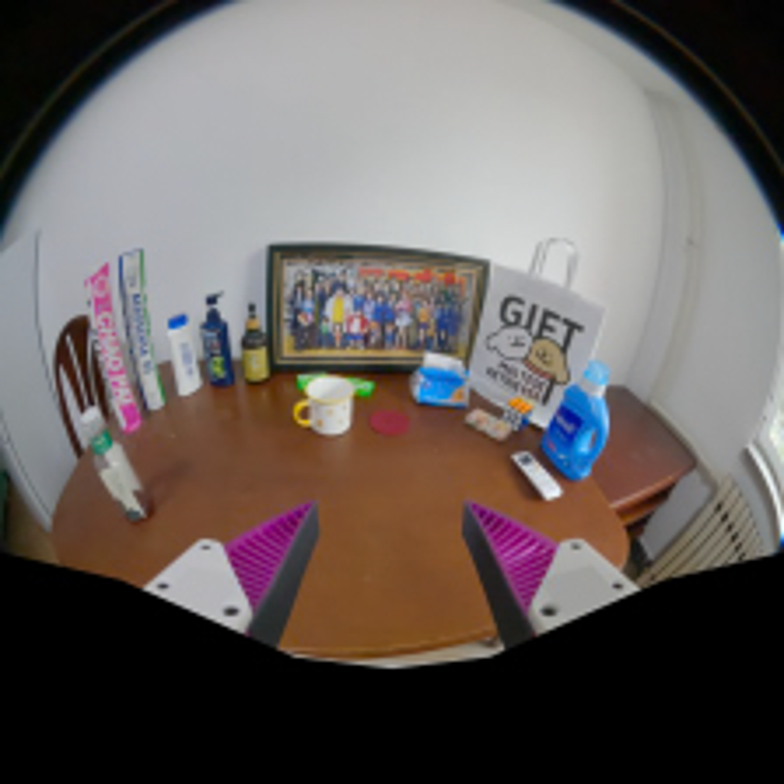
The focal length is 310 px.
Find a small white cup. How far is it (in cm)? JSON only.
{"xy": [327, 411], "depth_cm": 56.7}
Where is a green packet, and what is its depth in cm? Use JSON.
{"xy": [362, 386], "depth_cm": 74.2}
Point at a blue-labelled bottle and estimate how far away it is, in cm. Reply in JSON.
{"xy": [579, 432], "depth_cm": 52.9}
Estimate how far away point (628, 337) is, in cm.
111.5
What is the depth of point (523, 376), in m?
0.700
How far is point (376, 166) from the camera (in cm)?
65.5
